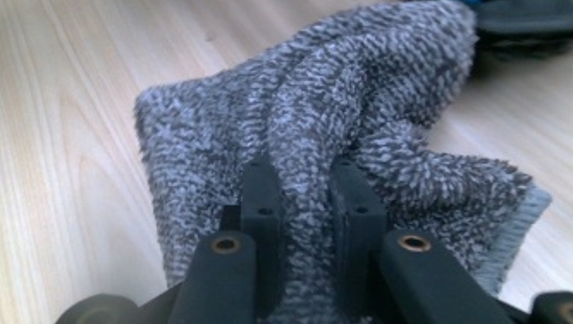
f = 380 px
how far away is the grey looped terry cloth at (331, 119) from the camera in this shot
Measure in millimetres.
96 mm, roughly.
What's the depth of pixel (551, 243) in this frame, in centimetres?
Pixel (551, 243) sits about 11.6 cm away.
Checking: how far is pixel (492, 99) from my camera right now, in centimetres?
Looks like 13.7 cm.
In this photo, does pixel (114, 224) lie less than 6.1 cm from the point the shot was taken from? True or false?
False
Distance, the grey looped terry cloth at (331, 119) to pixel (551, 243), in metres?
~0.079 m
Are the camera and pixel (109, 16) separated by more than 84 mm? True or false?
True
